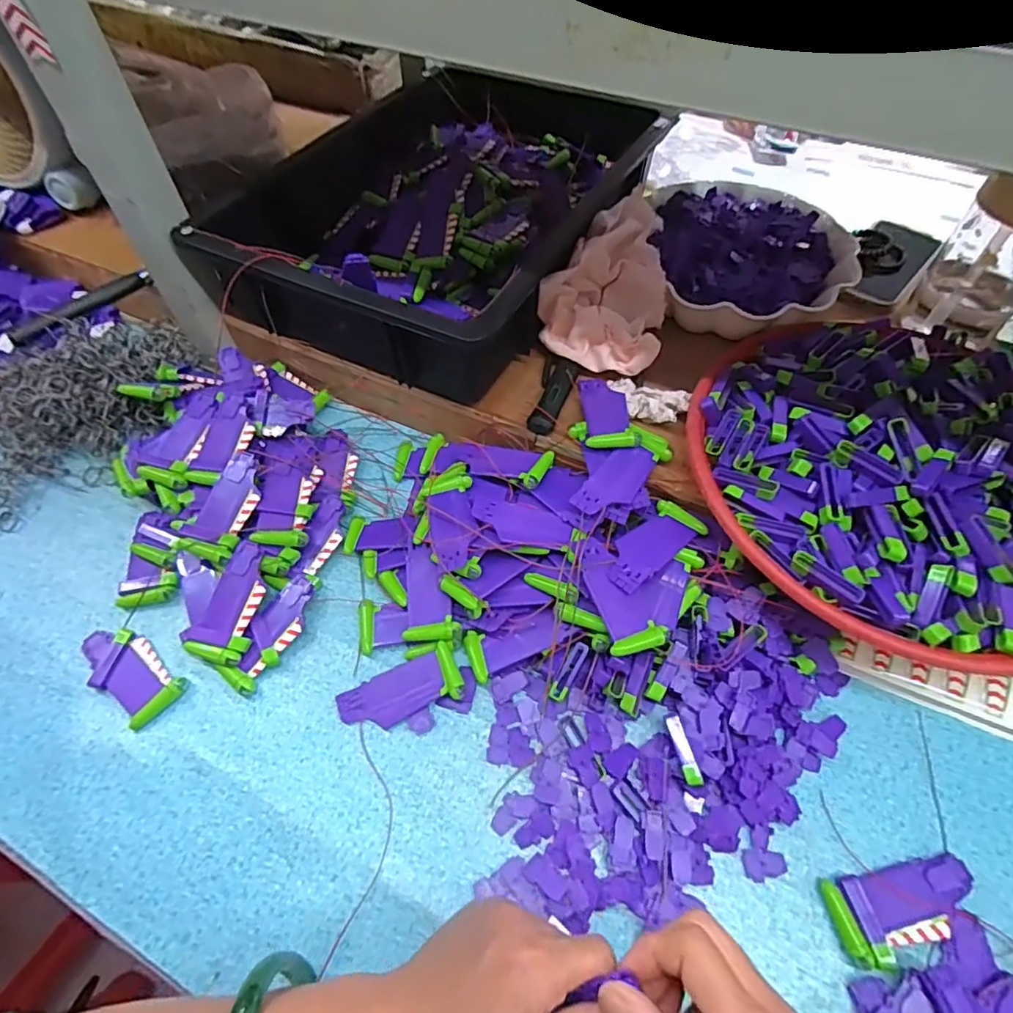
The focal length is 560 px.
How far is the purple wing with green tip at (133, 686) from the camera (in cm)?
41.9
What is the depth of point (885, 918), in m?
0.33
